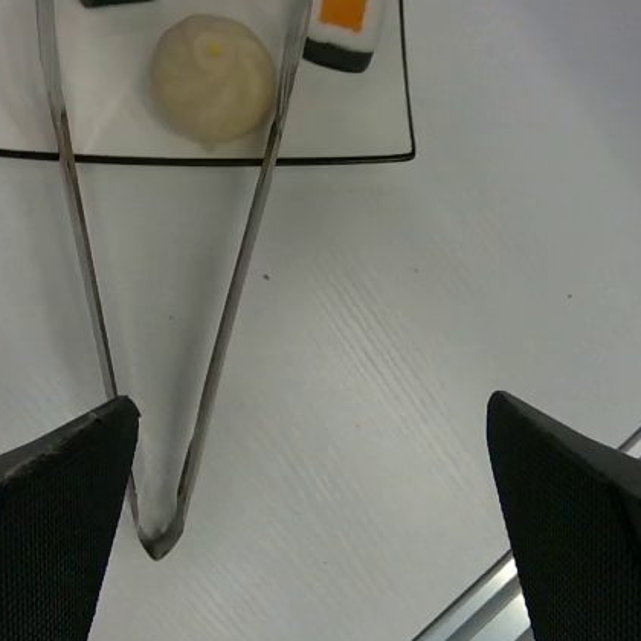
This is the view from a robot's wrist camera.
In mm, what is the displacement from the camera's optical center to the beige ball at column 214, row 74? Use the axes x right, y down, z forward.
(-45, -119, 275)
